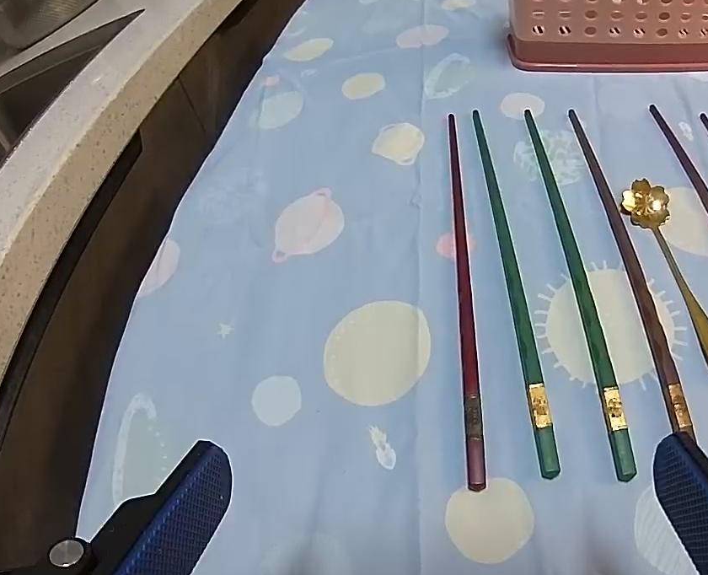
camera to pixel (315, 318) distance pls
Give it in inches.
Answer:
about 10.2 in
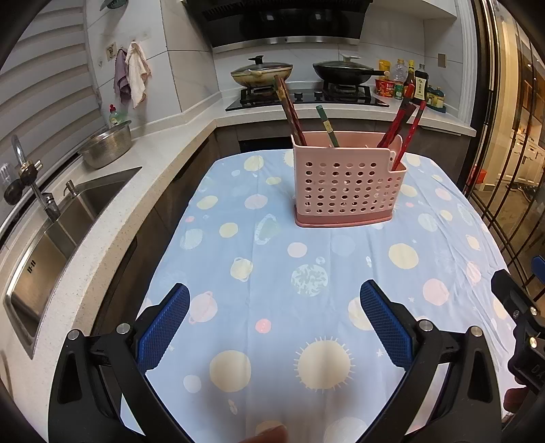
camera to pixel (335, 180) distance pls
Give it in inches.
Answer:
about 11.5 in
